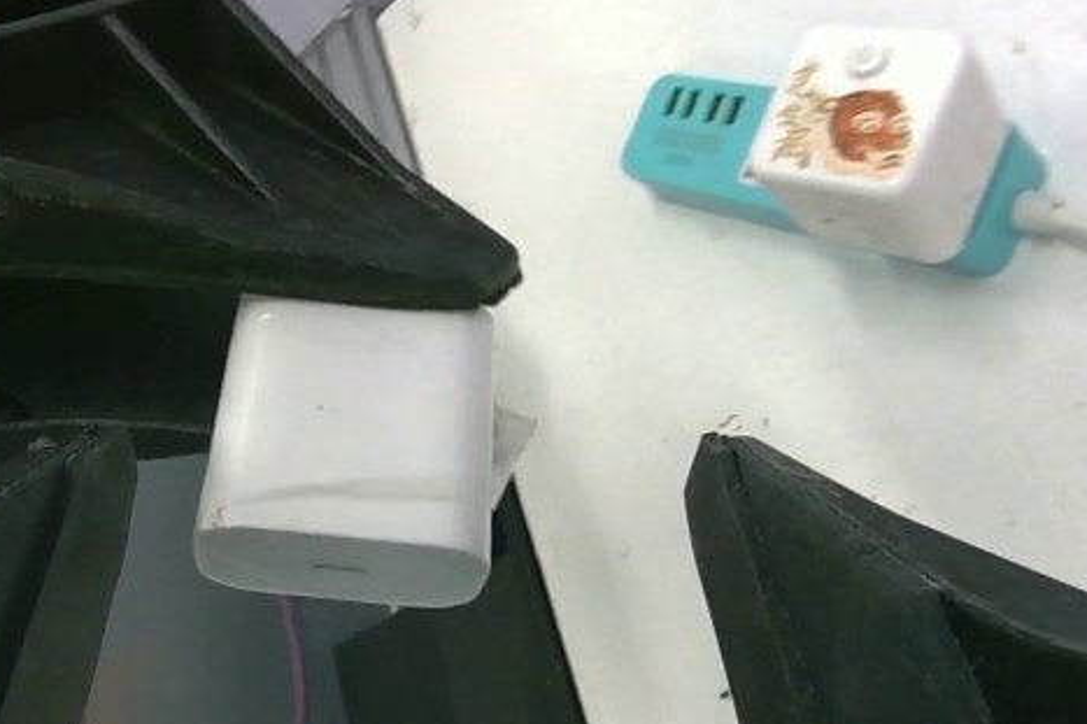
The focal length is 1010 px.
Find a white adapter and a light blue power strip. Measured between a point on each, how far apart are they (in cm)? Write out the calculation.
White adapter: pixel (343, 515), depth ≈ 13.6 cm
Light blue power strip: pixel (699, 119), depth ≈ 42.6 cm
Gap in the image plane ≈ 16.9 cm
Depth gap = 42.6 - 13.6 = 29.0 cm
Distance = sqrt(gap in the image plane^2 + depth gap^2) = sqrt(16.9^2 + 29.0^2) = 33.6 cm
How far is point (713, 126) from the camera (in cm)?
42.0
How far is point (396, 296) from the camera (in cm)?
15.4
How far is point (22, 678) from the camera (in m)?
0.112
